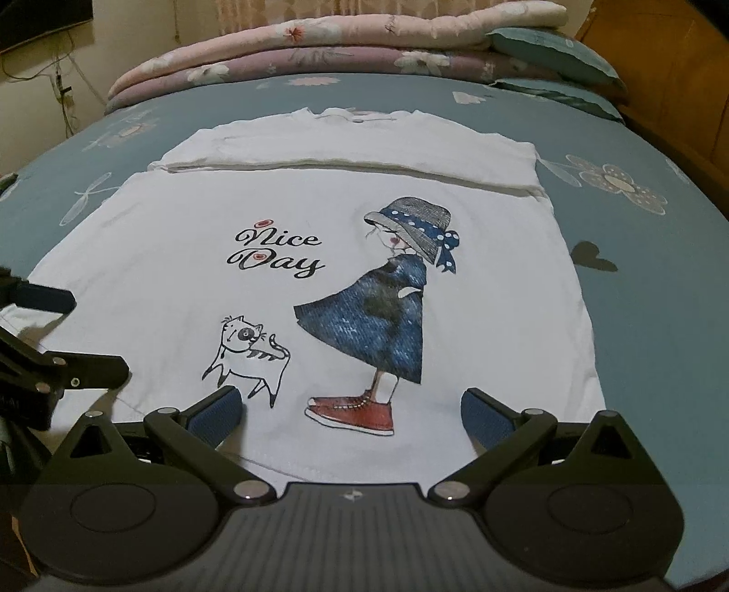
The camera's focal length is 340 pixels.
Q1. Tell me the distance between the camera and the spot at (66, 382). Report lengths in millimetres.
A1. 120

Q2. The spot at (351, 354) closer than the spot at (556, 58)? Yes or no?
A2. Yes.

Q3. Can you tell if the spot at (420, 465) is more than 280 mm away from the camera? Yes or no?
A3. No.

Q4. Camera-to-spot at (99, 227) range in millimetres?
A4. 267

Q5. camera to the spot at (590, 191) distance pls
Report lengths in millimetres.
A5. 290

Q6. Length of the straight line joining the spot at (167, 336) and the spot at (66, 382) in millimetres?
A6. 68

